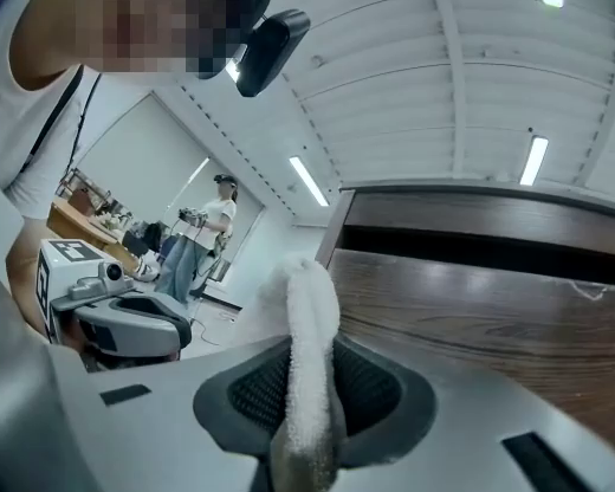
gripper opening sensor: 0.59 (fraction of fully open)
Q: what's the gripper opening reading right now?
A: the gripper opening reads 0.59 as a fraction of fully open.
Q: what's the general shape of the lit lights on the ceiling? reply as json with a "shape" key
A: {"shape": "long thin rectangle"}
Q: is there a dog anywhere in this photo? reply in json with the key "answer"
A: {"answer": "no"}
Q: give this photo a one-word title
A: robotics
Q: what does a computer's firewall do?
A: blocks unwanted network traffic
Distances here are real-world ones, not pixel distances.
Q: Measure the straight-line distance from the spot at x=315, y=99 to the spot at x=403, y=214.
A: 8.7 ft.
